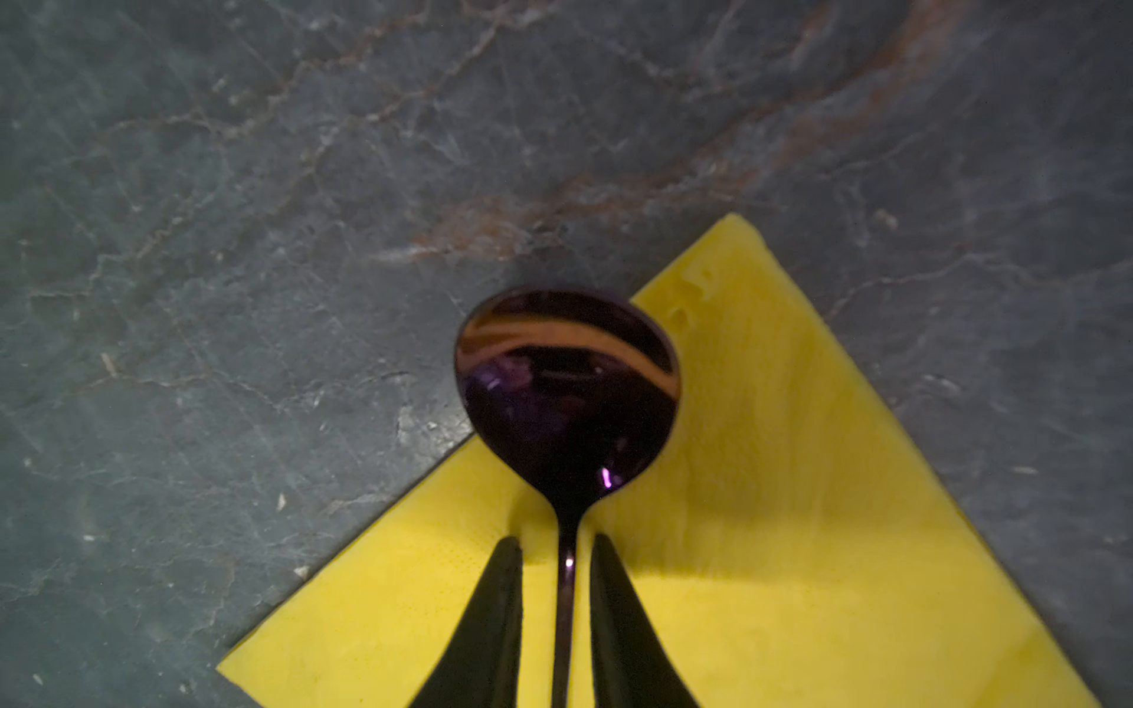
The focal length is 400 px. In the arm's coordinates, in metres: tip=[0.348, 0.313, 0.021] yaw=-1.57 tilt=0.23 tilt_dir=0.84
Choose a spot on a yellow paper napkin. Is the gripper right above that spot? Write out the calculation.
Yellow paper napkin: pixel (824, 588)
Spot straight below the gripper: (552, 558)
Offset right in the picture: about 0.062 m
Offset up in the picture: about -0.001 m
Picture right, in the arm's axes = (cos(yaw), sin(yaw)) = (cos(-1.57), sin(-1.57)) = (0.001, -1.000)
Picture up, in the arm's axes = (-sin(yaw), cos(yaw)) = (1.000, 0.001)
Move = offset right * picture right + offset up * picture up = 0.062 * (0.001, -1.000) + (-0.001) * (1.000, 0.001) = (-0.001, -0.062) m
New position = tip + move = (0.348, 0.313) + (-0.001, -0.062) = (0.347, 0.251) m
Length of the move = sqrt((-0.001)^2 + (-0.062)^2) = 0.062 m
Lined up (within 0.02 m)? 0.062 >= 0.02, so no
